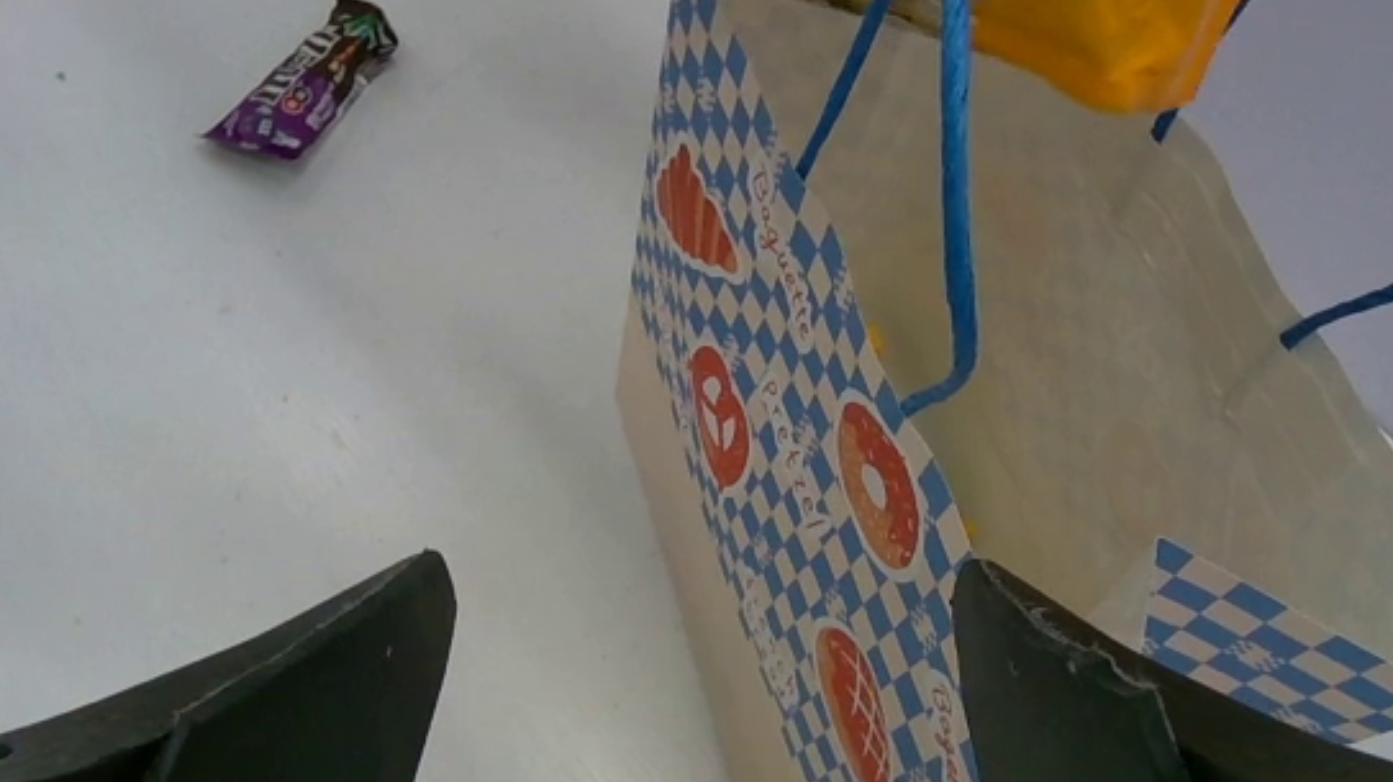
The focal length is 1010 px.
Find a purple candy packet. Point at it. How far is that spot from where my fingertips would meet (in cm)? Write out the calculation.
Where the fingertips would meet: pixel (702, 583), depth ≈ 14.9 cm
Purple candy packet: pixel (314, 85), depth ≈ 58.2 cm
Ahead = object depth - fingertip depth = 58.2 - 14.9 = 43.3 cm
Right of the fingertips ≈ -24.5 cm
Down from the fingertips ≈ -24.2 cm
Straight-line distance = √(ahead² + right² + down²) = √(43.3² + (-24.5)² + (-24.2)²) = 55.3 cm
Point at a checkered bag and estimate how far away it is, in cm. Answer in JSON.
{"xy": [1186, 475], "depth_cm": 34.1}
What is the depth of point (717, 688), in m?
0.458
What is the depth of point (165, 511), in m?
0.483
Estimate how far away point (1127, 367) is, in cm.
36.1
